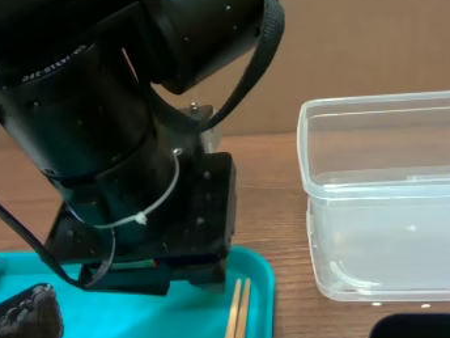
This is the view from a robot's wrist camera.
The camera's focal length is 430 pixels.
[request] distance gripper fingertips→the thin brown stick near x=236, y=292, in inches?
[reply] About 10.5 inches
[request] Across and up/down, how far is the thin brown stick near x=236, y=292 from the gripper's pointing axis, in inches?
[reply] 0.8 inches to the left and 7.0 inches down
